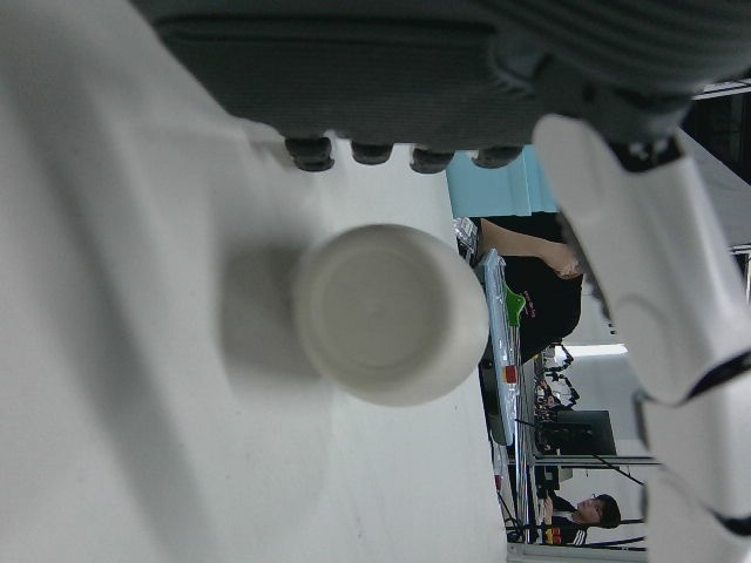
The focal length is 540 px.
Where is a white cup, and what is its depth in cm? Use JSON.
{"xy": [390, 305], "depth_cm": 20.1}
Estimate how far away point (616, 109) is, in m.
0.094
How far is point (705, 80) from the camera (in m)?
0.086
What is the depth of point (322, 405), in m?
0.261
